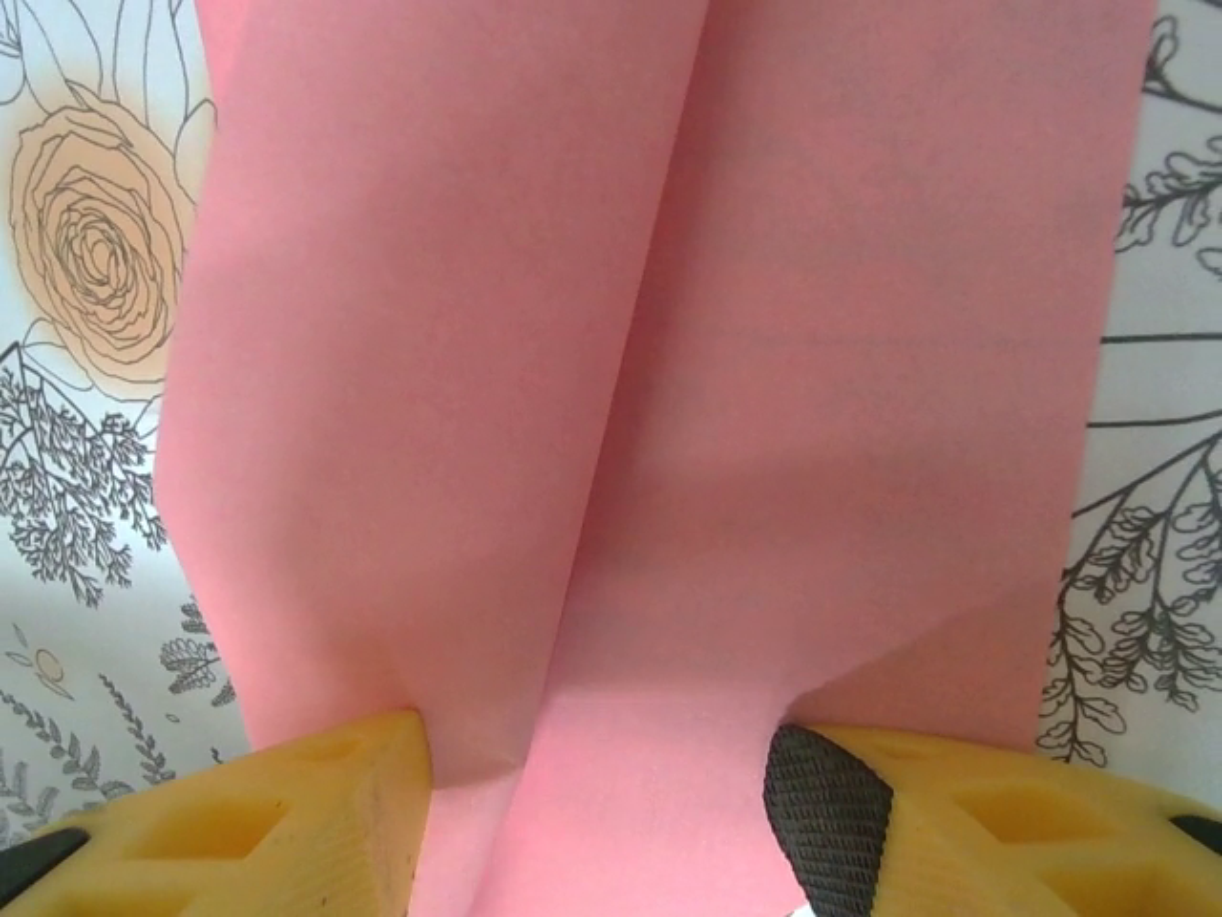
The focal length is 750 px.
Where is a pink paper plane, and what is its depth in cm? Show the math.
Position in the image: (650, 383)
Endpoints: (159, 458), (1079, 458)
Size in pixels = 1079 - 159 = 920 px
True size ~ 10.4 cm
Depth = focal length * true size / size in pixels = 750 * 10.4 / 920 = 8.5 cm
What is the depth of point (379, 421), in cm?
8.4
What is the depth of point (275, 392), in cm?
8.5
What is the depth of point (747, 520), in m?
0.081
